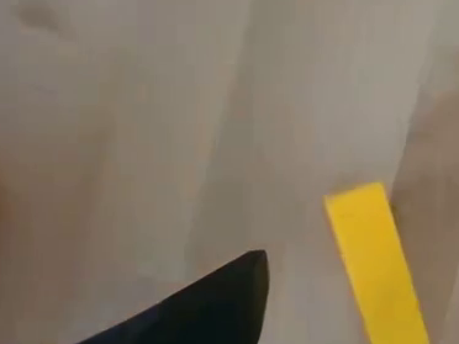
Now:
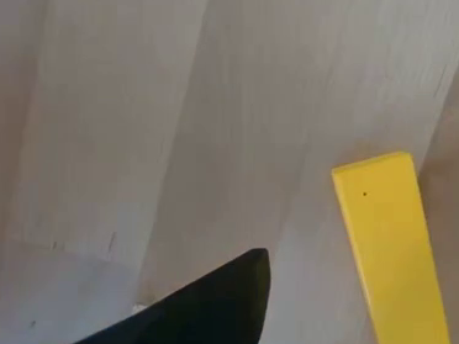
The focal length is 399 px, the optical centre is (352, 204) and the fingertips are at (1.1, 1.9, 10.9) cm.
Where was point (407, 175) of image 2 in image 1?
[381, 200]
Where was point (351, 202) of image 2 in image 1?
[339, 222]
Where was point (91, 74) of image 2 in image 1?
[146, 135]
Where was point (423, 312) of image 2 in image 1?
[402, 307]
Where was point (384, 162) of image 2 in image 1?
[362, 189]
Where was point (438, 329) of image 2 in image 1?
[416, 323]
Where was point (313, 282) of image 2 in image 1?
[312, 290]
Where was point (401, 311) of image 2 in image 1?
[385, 306]
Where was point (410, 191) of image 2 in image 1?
[384, 212]
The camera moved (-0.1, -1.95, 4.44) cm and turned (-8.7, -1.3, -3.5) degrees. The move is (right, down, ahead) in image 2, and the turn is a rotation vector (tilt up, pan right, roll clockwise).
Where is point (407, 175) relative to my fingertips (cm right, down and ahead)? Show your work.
Same point in image 1: (381, 200)
Lens distortion: small
With the camera's turn undone = (381, 200) rotated by (8.7, 1.3, 3.5) degrees = (393, 141)
Disparity in y = 141 − 175 = -34 px
Pixels from centre = 141 − 204 = -63 px
Depth = (focal length × move down − pixels from centre × move ahead) / disparity = (399 × (-1.95) − (-63) × 4.44) / (-34) = (-778.05 − (-279.72)) / (-34) = -498.33 / (-34) = 14.7 cm
Right of the camera = (x − centre x) × depth / focal length = (407 − 352) × 14.7 / 399 = 2.0 cm
Down from the camera = (y − centre y) × depth / focal length = (175 − 204) × 14.7 / 399 = -1.1 cm
From the fingertips = (right, down, depth) − fingertips = (2.0, -1.1, 14.7) − (1.1, 1.9, 10.9) = (0.9, -3.0, 3.8) cm
Between the fingers? no
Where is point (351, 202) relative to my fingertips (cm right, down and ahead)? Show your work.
Same point in image 1: (339, 222)
Lens distortion: small
With the camera's turn undone = (339, 222) rotated by (8.7, 1.3, 3.5) degrees = (349, 161)
Disparity in y = 161 − 202 = -41 px
Pixels from centre = 161 − 204 = -43 px
Depth = (focal length × move down − pixels from centre × move ahead) / disparity = (399 × (-1.95) − (-43) × 4.44) / (-41) = (-778.05 − (-190.92)) / (-41) = -587.13 / (-41) = 14.3 cm
Right of the camera = (x − centre x) × depth / focal length = (351 − 352) × 14.3 / 399 = 0.0 cm
Down from the camera = (y − centre y) × depth / focal length = (202 − 204) × 14.3 / 399 = -0.1 cm
From the fingertips = (right, down, depth) − fingertips = (0.0, -0.1, 14.3) − (1.1, 1.9, 10.9) = (-1.1, -2.0, 3.4) cm
Between the fingers? no
